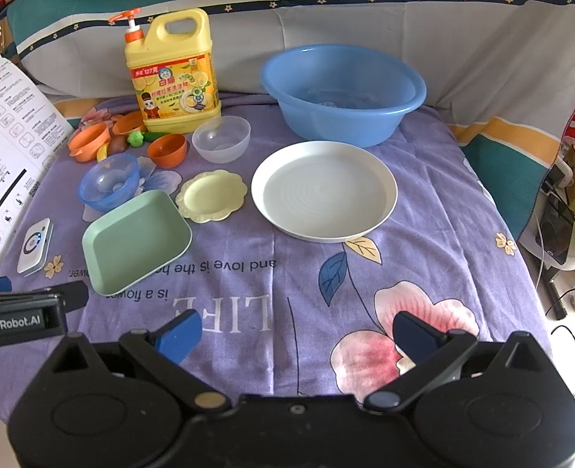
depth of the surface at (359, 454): 1.6 inches
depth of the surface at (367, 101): 21.2 inches
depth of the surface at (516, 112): 16.8 inches
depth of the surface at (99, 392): 1.9 inches
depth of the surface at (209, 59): 16.3 inches
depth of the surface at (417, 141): 18.6 inches
